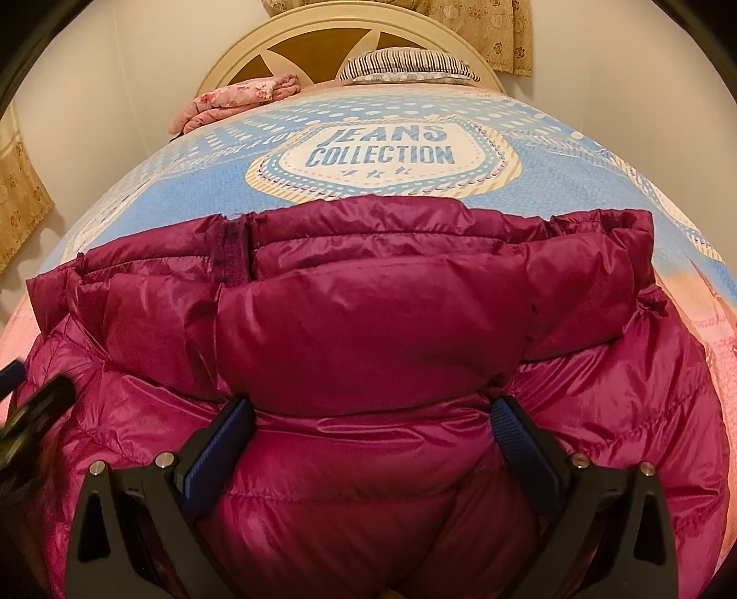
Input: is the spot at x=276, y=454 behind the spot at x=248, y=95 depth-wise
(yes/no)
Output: No
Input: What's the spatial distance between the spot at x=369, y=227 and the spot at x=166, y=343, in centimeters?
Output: Straight-line distance, the spot at x=369, y=227 to the spot at x=166, y=343: 10.1 cm.
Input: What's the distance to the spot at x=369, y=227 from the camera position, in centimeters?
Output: The spot at x=369, y=227 has a depth from the camera of 11.3 cm.
